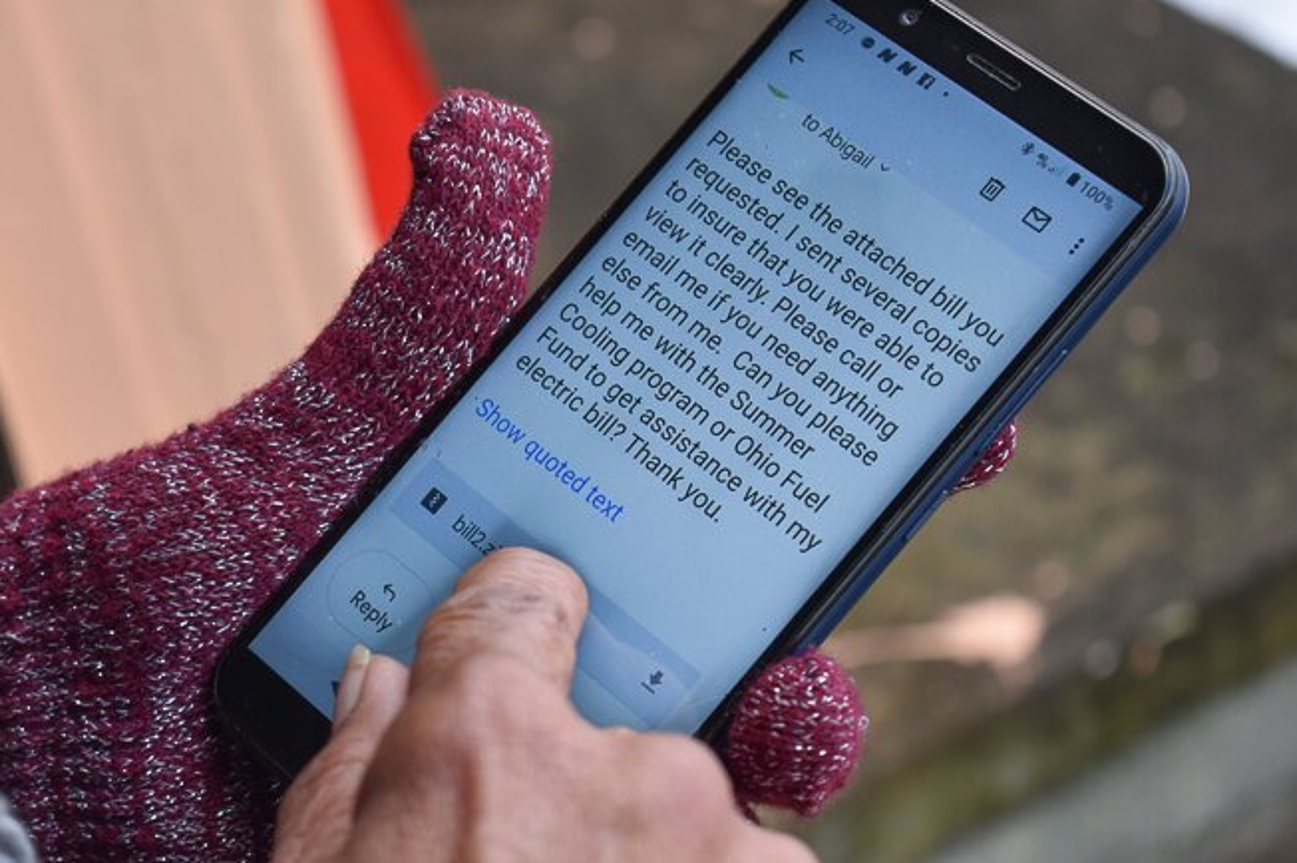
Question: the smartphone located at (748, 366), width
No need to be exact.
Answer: 0.06 metres

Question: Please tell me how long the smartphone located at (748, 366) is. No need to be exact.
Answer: 0.14 metres

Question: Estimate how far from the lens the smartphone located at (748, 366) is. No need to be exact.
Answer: 0.37 metres

